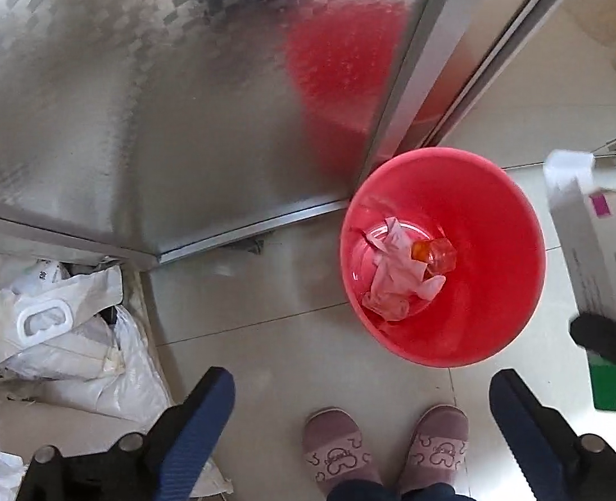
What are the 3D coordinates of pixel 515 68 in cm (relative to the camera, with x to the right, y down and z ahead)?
(13.9, -13.2, 18.4)

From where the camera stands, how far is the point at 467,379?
1.577 ft

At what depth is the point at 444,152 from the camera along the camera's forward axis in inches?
11.30

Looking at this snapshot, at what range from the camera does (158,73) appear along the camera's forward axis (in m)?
0.132

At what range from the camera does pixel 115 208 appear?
26.2 cm

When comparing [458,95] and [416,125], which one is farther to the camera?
[416,125]

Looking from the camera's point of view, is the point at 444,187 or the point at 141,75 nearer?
the point at 141,75

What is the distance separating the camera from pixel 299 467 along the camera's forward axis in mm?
473

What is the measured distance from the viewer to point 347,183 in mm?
398

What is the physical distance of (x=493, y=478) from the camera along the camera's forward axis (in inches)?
17.95

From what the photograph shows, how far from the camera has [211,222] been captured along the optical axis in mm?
398

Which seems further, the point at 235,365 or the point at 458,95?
the point at 235,365

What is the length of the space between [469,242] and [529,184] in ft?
0.781

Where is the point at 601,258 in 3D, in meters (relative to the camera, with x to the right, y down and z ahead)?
(0.125, 0.001, 0.108)

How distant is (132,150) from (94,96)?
0.063m

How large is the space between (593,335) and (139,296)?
49.8 cm

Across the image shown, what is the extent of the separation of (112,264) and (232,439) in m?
0.325
